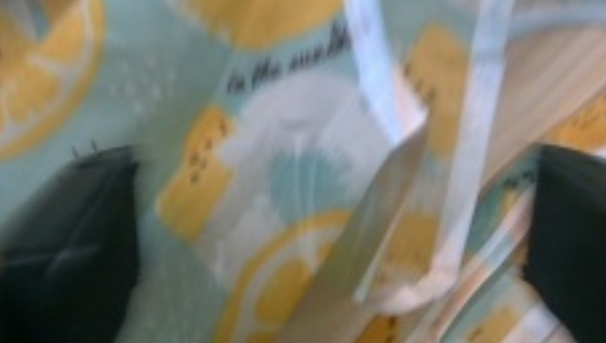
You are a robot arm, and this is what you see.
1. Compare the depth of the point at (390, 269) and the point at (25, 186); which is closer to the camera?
the point at (25, 186)
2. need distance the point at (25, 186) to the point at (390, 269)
4 inches
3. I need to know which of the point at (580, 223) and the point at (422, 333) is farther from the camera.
the point at (422, 333)
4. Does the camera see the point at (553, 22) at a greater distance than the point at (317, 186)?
yes
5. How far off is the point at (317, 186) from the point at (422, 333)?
3 inches
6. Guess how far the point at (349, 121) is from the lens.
4 inches
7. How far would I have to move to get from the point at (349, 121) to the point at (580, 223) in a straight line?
2 inches
